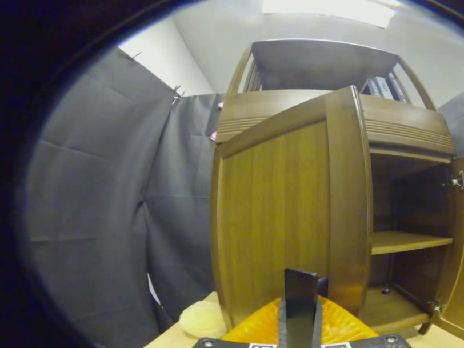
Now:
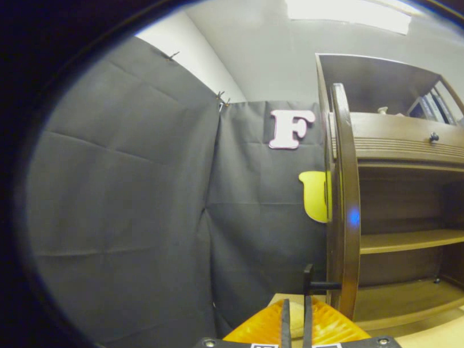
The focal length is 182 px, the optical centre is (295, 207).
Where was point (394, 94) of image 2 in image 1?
[346, 76]
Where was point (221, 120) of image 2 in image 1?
[170, 114]
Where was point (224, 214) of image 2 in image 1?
[161, 207]
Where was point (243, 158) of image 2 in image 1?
[184, 150]
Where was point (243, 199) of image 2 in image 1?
[178, 192]
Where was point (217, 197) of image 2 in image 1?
[156, 190]
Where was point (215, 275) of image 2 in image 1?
[154, 268]
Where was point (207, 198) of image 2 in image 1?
[147, 191]
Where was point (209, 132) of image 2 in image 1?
[156, 125]
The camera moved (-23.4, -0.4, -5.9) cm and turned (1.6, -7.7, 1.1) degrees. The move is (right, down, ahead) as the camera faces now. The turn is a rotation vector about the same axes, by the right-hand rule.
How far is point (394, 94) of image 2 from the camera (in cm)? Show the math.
Same point in image 1: (346, 76)
Lens distortion: too large to triangulate
Estimated depth ~ 73.8 cm
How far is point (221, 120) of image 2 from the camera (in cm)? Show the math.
Same point in image 1: (170, 114)
Lens distortion: too large to triangulate
Estimated depth ~ 112.5 cm
